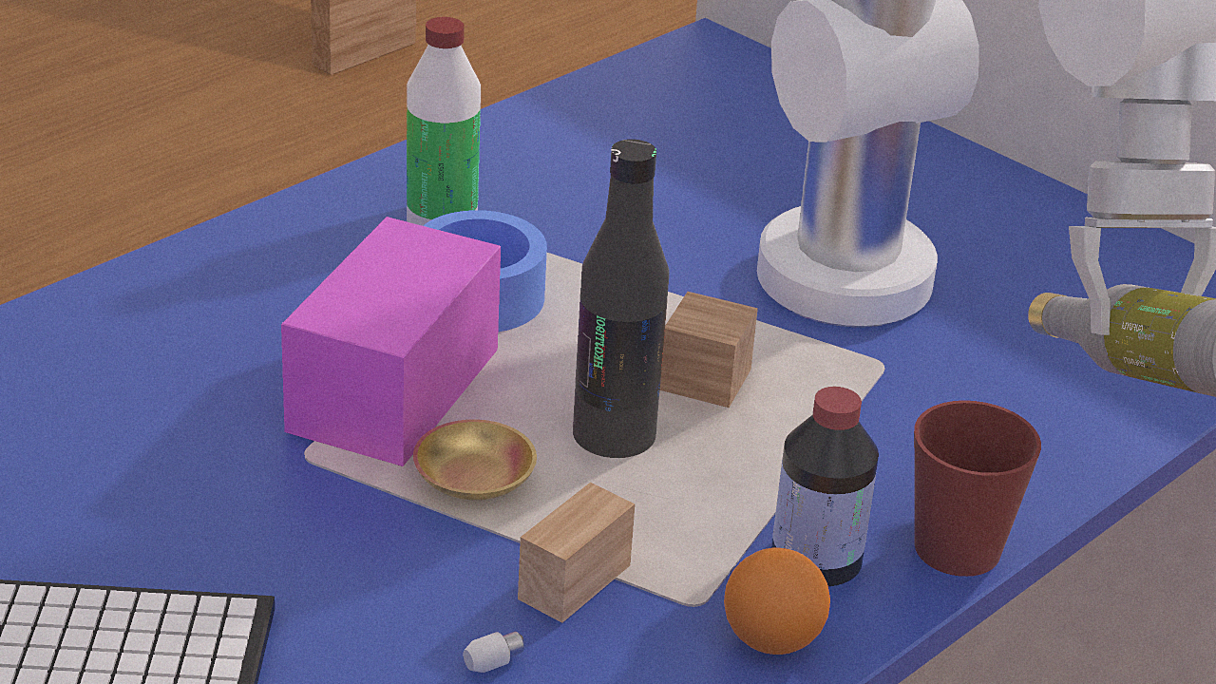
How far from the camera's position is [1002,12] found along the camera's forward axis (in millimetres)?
1923

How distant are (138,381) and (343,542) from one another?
0.24m

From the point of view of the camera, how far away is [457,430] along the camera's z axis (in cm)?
156.2

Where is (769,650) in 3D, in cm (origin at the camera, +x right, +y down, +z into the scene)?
(10.0, 19.2, 138.8)

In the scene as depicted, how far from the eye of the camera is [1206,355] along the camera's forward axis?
1.35 m

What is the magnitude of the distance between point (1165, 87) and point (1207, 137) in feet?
1.46

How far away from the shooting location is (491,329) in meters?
1.65

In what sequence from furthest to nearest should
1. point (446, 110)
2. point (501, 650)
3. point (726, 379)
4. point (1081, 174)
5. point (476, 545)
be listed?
1. point (1081, 174)
2. point (446, 110)
3. point (726, 379)
4. point (476, 545)
5. point (501, 650)

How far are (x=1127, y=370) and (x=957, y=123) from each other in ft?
1.98

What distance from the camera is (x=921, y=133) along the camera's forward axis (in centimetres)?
200.7

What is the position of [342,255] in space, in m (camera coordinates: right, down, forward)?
(-0.212, -0.070, 1.780)

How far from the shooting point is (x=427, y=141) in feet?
5.79

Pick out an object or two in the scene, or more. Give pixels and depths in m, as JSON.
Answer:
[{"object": "plug", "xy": [492, 651], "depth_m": 1.372}, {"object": "bowl", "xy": [474, 459], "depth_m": 1.554}]

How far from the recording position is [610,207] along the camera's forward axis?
1484 millimetres

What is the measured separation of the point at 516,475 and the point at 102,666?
327mm

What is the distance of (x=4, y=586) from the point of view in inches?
55.08

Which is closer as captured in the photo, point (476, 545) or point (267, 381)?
point (476, 545)

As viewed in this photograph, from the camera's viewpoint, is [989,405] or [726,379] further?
[726,379]
